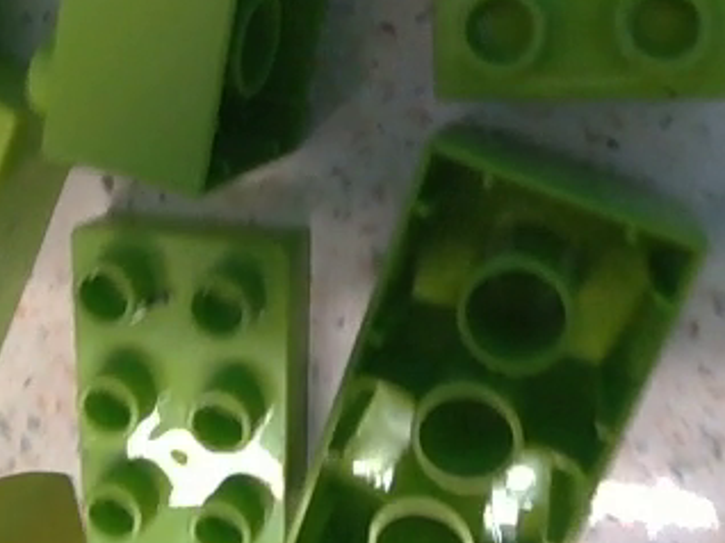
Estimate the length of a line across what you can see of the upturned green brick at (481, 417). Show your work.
Physical span ≈ 3.1 cm
Edges: (349, 361), (603, 470)
Span in the image = sqrt((603 - 349)^2 + (470 - 361)^2) = 276 px
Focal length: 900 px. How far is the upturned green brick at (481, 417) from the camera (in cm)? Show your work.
Distance = focal length * physical span / span in the image = 900 * 3.1 / 276 = 10.1 cm
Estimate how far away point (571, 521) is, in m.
0.103
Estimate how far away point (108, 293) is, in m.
0.123
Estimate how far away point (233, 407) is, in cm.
11.7
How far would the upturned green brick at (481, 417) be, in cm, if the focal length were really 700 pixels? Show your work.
Distance = focal length * physical span / span in the image = 700 * 3.1 / 276 = 7.9 cm
